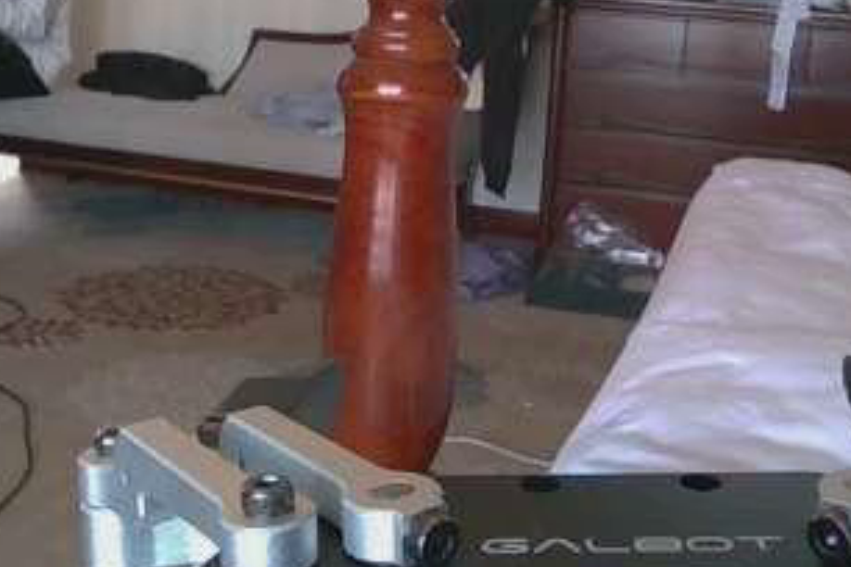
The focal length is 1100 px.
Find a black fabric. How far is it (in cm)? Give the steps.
Pixel: (123, 70)
Endpoints: (97, 68), (210, 83)
Apparent size = sqrt((210 - 97)**2 + (83 - 68)**2) = 114 px
Physical size ~ 40.1 cm
Depth = focal length * physical size / apparent size = 1100 * 40.1 / 114 = 386.9 cm
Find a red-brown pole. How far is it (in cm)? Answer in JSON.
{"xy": [387, 321], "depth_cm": 75.4}
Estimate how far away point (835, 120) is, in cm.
320.6
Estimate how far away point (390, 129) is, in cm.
74.1
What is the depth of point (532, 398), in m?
2.414
